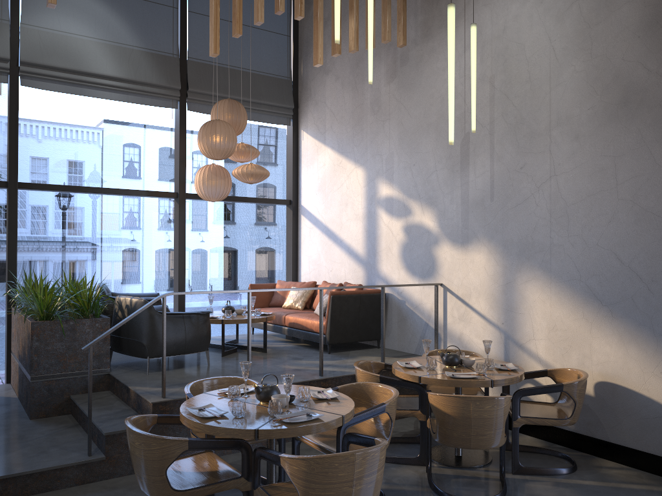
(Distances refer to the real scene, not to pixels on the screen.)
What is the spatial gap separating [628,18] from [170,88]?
5653 mm

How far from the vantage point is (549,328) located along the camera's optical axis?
5263 millimetres

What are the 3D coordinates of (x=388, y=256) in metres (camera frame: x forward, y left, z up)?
(7.18, -0.72, -0.11)

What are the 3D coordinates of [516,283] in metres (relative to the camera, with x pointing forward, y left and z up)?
(5.56, -1.80, -0.34)

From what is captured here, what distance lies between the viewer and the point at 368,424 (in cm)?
415

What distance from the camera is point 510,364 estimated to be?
16.1 ft

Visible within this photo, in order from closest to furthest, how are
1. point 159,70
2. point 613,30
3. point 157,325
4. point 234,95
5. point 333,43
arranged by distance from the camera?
point 613,30, point 157,325, point 333,43, point 159,70, point 234,95

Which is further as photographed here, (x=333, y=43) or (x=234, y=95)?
(x=234, y=95)

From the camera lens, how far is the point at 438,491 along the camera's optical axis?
406 cm

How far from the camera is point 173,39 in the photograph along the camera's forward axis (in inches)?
313

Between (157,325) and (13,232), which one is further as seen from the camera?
(13,232)

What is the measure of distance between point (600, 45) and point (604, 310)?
2.26m

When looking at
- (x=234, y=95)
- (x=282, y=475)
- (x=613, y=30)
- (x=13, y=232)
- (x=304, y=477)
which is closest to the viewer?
(x=304, y=477)

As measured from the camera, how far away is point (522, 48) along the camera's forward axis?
554 cm

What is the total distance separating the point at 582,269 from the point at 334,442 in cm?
268

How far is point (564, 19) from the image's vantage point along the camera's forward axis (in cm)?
517

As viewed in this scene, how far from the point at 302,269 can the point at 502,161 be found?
13.1 feet

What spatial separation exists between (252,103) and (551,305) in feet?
17.5

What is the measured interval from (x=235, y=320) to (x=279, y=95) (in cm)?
390

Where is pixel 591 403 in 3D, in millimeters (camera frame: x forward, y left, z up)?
(4916, -2231, -1339)

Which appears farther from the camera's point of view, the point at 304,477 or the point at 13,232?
the point at 13,232

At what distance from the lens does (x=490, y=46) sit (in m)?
5.87

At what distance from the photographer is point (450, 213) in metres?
6.30
